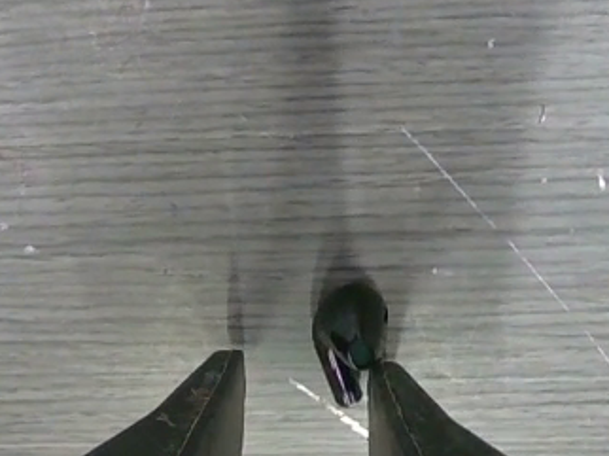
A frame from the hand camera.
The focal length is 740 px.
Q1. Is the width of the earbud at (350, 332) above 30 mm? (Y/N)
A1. N

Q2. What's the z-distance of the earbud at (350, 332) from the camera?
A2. Its depth is about 0.141 m.

